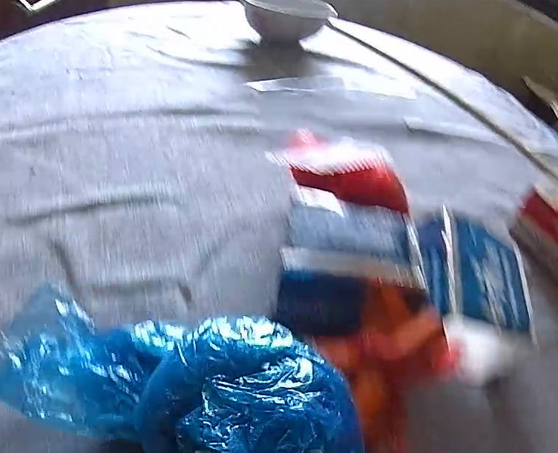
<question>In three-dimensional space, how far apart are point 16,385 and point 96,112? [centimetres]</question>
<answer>Around 26.8 centimetres, point to point.</answer>
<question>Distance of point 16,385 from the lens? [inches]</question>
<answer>Its depth is about 5.2 inches.</answer>
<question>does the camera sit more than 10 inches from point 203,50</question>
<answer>yes</answer>
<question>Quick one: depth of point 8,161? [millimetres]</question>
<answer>It's roughly 283 millimetres from the lens.</answer>
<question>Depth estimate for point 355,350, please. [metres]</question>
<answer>Estimated at 0.183 metres.</answer>
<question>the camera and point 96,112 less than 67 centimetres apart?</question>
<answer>yes</answer>
